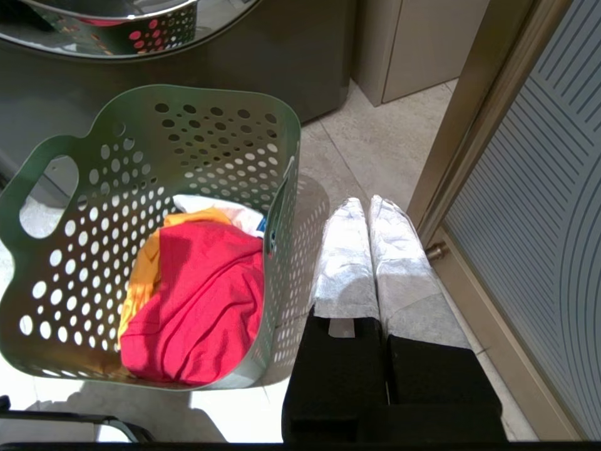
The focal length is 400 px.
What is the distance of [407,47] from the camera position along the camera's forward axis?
2.690 ft

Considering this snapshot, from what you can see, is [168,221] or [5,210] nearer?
[5,210]

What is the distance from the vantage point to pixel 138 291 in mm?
639

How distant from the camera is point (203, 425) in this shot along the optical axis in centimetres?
66.6

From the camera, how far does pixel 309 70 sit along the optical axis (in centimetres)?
80.4

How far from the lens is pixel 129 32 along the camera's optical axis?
58.1 centimetres

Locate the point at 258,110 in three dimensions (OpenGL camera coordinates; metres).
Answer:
(-0.060, 0.166, -0.591)

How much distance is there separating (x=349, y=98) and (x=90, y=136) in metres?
0.610

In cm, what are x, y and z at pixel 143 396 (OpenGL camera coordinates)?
(-26.0, -28.5, -69.0)

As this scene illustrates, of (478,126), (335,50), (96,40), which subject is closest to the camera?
(478,126)

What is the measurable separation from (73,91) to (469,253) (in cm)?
66.3

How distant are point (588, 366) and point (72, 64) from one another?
802 mm

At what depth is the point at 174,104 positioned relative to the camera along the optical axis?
60.7 cm

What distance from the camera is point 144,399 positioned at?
0.690 metres

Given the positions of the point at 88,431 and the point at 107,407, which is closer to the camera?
the point at 88,431

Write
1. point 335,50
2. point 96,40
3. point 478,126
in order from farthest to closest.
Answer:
point 335,50 > point 96,40 > point 478,126

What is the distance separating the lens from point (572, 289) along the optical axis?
44.1 centimetres

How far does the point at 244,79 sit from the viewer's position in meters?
0.751

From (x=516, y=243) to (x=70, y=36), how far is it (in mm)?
654

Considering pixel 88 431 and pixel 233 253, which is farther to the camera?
pixel 233 253

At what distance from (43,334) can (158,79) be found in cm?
41.5

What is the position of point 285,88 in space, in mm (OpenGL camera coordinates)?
(-29, 275, -814)

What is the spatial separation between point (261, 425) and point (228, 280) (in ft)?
0.803
